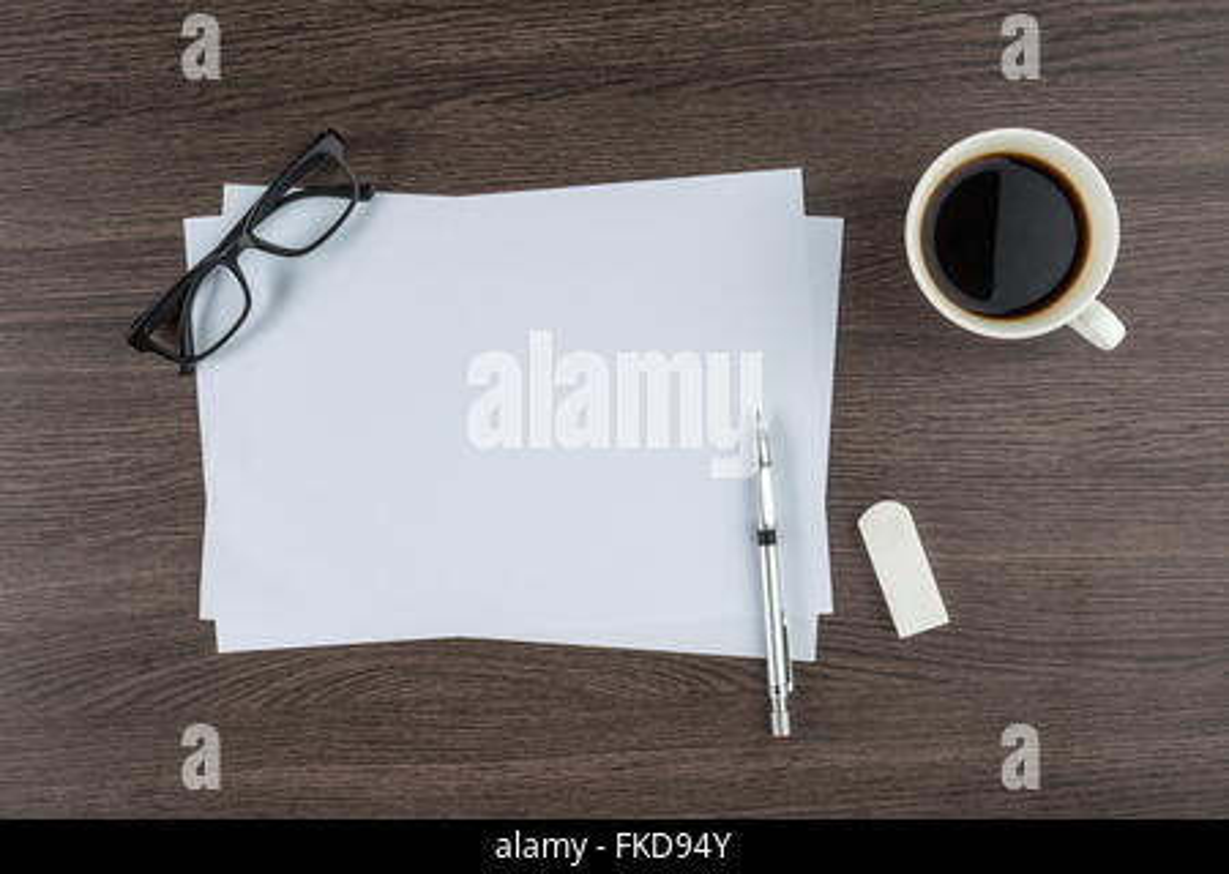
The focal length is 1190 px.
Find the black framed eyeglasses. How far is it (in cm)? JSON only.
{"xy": [263, 230], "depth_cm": 57.2}
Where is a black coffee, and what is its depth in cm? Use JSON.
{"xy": [1003, 236], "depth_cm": 52.6}
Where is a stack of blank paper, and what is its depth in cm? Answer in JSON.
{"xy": [525, 421], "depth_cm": 57.2}
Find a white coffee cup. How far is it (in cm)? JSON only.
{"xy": [1096, 241], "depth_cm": 51.3}
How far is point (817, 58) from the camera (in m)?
0.559
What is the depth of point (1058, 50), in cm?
55.5
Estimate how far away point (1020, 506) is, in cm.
56.2
